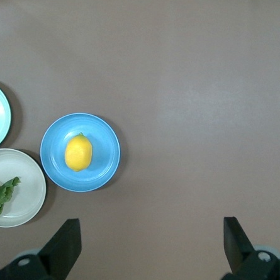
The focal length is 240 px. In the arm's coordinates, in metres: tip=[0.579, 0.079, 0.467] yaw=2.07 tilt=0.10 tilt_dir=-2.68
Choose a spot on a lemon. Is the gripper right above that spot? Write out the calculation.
Lemon: at (78, 152)
Going straight down, the gripper lands at: (162, 152)
Error right in the picture ≈ -0.193 m
Error up in the picture ≈ 0.010 m
Picture right, in the arm's axes = (cos(yaw), sin(yaw)) = (cos(2.07), sin(2.07)) = (-0.479, 0.878)
Picture up, in the arm's axes = (-sin(yaw), cos(yaw)) = (-0.878, -0.479)
Move = error right · picture right + error up · picture up = -0.193 · (-0.479, 0.878) + 0.010 · (-0.878, -0.479) = (0.084, -0.174) m
Goal = tip + move = (0.579, 0.079) + (0.084, -0.174) = (0.663, -0.095) m
Length of the move = √(0.084² + (-0.174)²) = 0.193 m
Lined up (within 0.02 m)? 0.193 ≥ 0.02, so no
